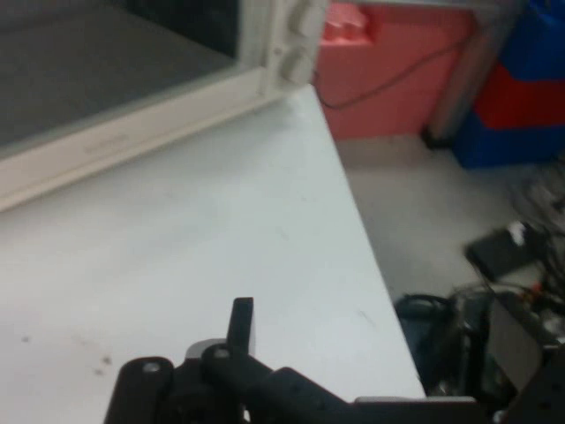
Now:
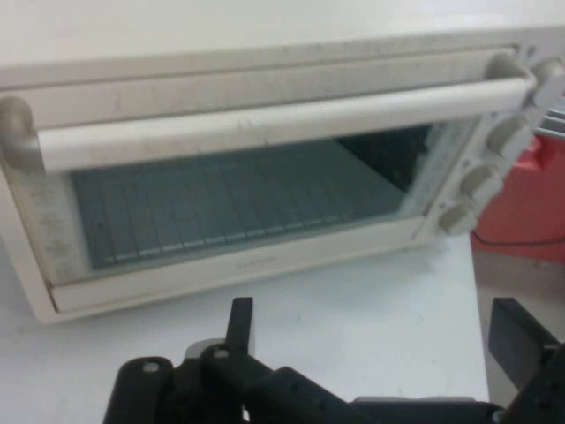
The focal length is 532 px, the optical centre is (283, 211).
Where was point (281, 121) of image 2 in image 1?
out of view
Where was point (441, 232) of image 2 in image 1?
[285, 84]
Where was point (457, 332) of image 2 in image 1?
[320, 170]
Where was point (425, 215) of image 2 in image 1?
[263, 65]
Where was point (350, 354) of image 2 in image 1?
[226, 212]
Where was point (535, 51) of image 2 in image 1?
out of view
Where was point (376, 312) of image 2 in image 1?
[242, 171]
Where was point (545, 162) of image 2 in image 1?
[374, 35]
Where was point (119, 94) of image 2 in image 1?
out of view
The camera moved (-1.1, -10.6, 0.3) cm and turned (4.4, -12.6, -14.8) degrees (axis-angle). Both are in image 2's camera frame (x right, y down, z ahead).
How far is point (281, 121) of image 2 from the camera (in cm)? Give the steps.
Match in image 1: out of view, so can't triangulate
Depth ~ 34.2 cm
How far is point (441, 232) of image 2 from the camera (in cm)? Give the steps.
Match in image 1: (285, 84)
Lens distortion: small
Corrected for the turn = (285, 84) rotated by (-4.4, 12.6, 14.8) degrees = (430, 143)
Disparity in y = 143 - 232 = -89 px
Pixels from centre = 143 - 211 = -68 px
Depth = (focal length * move down - pixels from centre * move ahead) / disparity = (532 * (-10.6) - (-68) * 0.3) / (-89) = (-5639.2 - (-20.4)) / (-89) = -5618.8 / (-89) = 63.1 cm
